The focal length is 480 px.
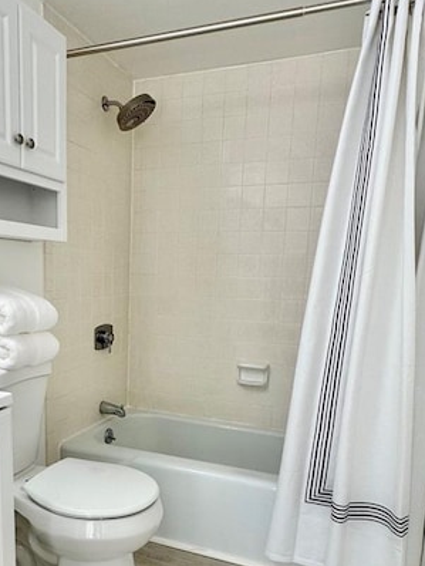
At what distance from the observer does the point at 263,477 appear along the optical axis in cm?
192

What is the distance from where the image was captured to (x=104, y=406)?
2.41 m

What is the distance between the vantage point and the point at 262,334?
8.45 ft

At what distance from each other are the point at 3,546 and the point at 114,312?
162 cm

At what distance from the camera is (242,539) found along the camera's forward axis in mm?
1883

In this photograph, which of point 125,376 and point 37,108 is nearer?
point 37,108

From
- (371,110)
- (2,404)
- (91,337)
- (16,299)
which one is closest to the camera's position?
(2,404)

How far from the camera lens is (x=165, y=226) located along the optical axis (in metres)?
2.72

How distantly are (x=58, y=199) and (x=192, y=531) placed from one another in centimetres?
147

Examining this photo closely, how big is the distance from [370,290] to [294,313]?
907 mm

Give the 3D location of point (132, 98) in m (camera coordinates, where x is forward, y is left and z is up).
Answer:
(2.54, 0.42, 0.89)

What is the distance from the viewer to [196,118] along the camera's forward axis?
2.69 metres

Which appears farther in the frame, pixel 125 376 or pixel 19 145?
pixel 125 376

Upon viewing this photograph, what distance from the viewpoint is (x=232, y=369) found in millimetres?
2607

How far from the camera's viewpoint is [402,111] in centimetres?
175

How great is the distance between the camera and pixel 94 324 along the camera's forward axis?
2383 millimetres

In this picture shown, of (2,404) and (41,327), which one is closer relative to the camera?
(2,404)

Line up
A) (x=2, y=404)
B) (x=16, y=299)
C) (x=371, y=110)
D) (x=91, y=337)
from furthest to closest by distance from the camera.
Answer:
(x=91, y=337) > (x=371, y=110) > (x=16, y=299) > (x=2, y=404)

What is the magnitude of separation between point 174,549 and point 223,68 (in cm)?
233

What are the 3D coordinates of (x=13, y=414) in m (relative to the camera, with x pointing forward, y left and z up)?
(1.43, 0.65, -0.43)

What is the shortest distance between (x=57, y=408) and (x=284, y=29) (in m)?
1.90

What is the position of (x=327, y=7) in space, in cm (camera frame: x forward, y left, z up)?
(179, -34, 86)

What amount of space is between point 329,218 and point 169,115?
4.34 feet
